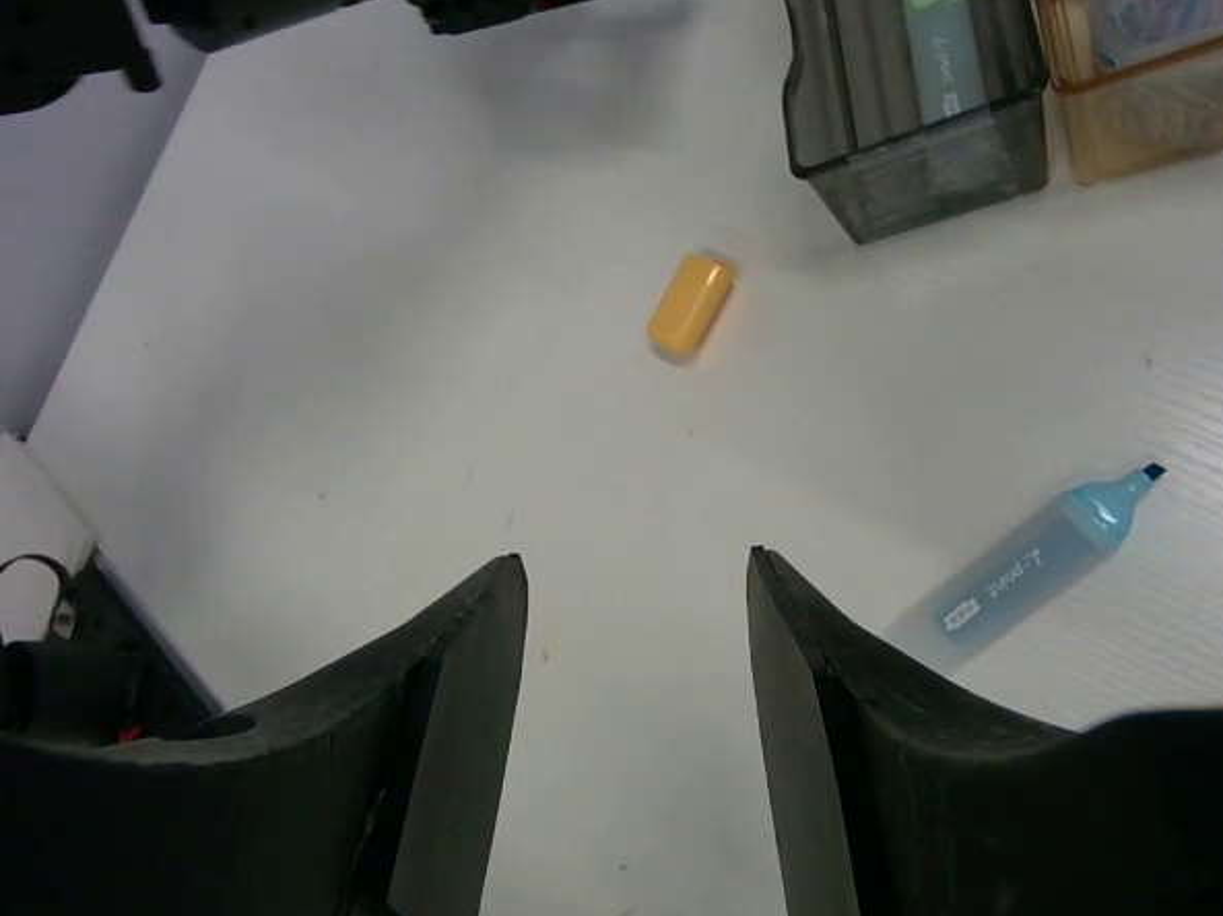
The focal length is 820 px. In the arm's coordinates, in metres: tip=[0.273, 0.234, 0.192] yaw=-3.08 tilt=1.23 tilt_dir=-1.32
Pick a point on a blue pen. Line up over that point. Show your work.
Blue pen: at (1083, 525)
Spot straight below the gripper: (881, 640)
Gap right in the picture ≈ 0.071 m
Gap up in the picture ≈ 0.030 m
Picture right, in the arm's axes = (cos(yaw), sin(yaw)) = (cos(-3.08), sin(-3.08)) = (-0.998, -0.062)
Picture up, in the arm's axes = (-sin(yaw), cos(yaw)) = (0.062, -0.998)
Move = gap right · picture right + gap up · picture up = 0.071 · (-0.998, -0.062) + 0.030 · (0.062, -0.998) = (-0.069, -0.034) m
New position = tip + move = (0.273, 0.234) + (-0.069, -0.034) = (0.204, 0.200) m
Distance to move = √((-0.069)² + (-0.034)²) = 0.077 m
Lined up before moving (within 0.02 m)? 0.077 ≥ 0.02, so no
